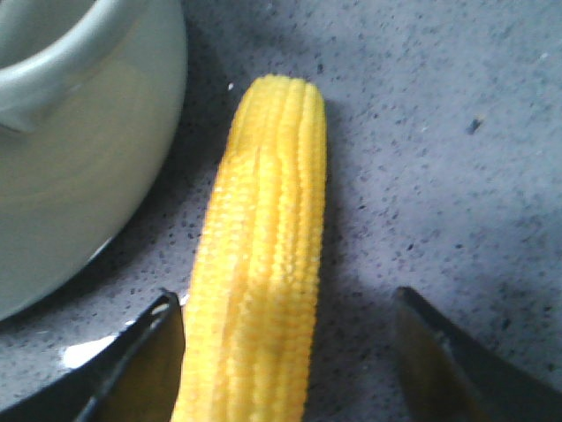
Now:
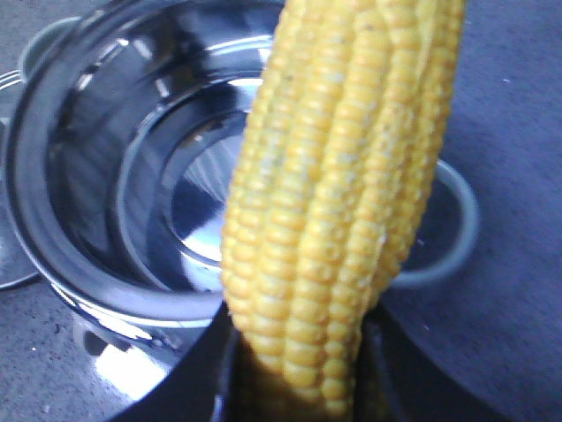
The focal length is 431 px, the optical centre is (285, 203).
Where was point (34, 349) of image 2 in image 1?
out of view
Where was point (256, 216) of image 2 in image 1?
moved
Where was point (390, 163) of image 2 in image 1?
moved
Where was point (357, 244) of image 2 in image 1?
moved
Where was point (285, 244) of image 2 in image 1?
moved
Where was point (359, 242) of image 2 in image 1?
moved
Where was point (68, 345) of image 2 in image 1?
out of view
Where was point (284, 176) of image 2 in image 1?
moved
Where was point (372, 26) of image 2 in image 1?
moved
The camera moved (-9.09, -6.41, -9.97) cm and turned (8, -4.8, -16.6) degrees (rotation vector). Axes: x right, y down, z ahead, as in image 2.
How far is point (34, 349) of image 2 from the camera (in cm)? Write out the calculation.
Same point in image 1: out of view, so can't triangulate
Depth by eye: about 33.6 cm
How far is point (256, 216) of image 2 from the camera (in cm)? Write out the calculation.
Same point in image 1: it moved, so can't triangulate
Depth by eye: about 8.6 cm
